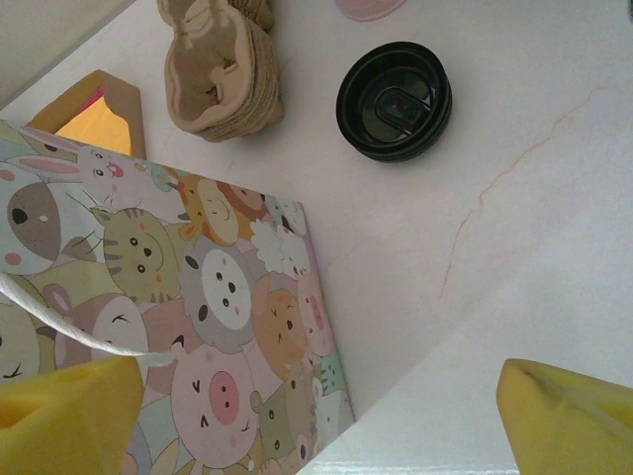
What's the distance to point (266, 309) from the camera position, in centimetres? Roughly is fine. 26 cm
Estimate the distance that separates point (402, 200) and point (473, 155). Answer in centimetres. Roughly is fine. 7 cm
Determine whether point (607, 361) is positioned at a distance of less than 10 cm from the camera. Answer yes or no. No
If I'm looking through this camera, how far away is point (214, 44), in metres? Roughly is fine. 0.37 m
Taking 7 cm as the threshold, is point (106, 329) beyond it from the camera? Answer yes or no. Yes
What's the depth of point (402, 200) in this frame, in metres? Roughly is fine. 0.33 m
